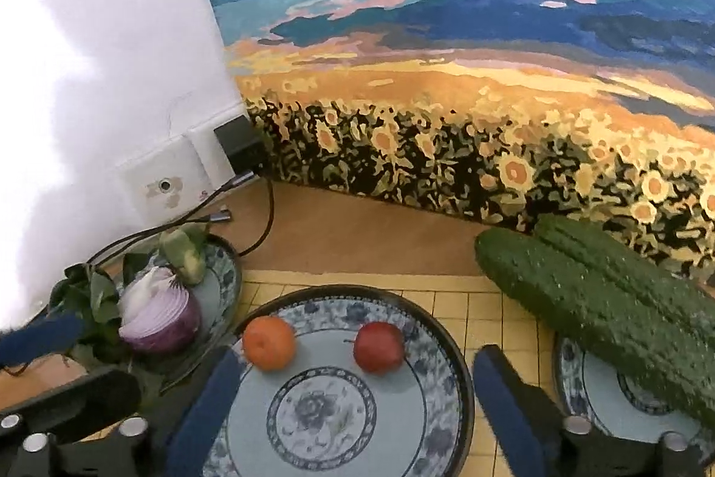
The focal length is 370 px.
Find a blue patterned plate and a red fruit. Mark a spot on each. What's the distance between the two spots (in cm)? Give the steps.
Blue patterned plate: pixel (328, 458), depth ≈ 18.5 cm
Red fruit: pixel (379, 346), depth ≈ 20.1 cm
Offset in the image plane ≈ 6.9 cm
Depth offset = 20.1 − 18.5 = 1.6 cm
Straight-line distance = √(offset in the image plane² + depth offset²) = √(6.9² + 1.6²) = 7.1 cm
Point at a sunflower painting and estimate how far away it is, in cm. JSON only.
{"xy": [490, 33], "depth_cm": 19.1}
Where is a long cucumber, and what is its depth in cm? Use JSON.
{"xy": [578, 302], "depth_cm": 16.8}
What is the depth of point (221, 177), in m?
0.406
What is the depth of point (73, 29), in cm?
23.6
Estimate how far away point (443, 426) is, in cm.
18.0
